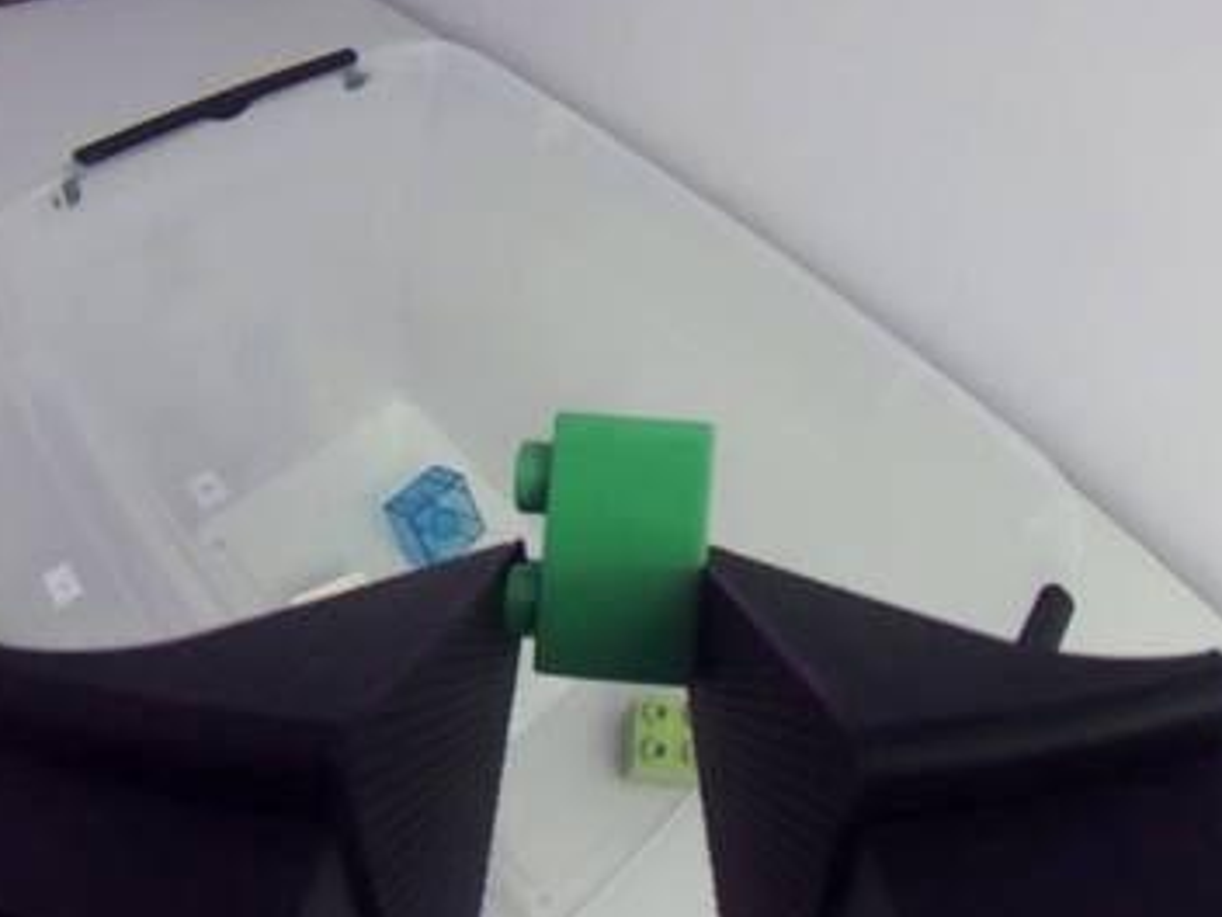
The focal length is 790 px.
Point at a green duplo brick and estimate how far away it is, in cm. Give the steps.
Pixel: (626, 505)
Edges: (596, 678), (619, 419)
Apparent span = √((619 − 596)² + (678 − 419)²) = 260 px
Actual span ≈ 3.2 cm
Depth = focal length × actual span ÷ apparent span = 790 × 3.2 ÷ 260 = 9.7 cm
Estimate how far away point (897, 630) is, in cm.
6.1
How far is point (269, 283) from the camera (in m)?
0.278
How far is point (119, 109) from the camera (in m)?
0.499
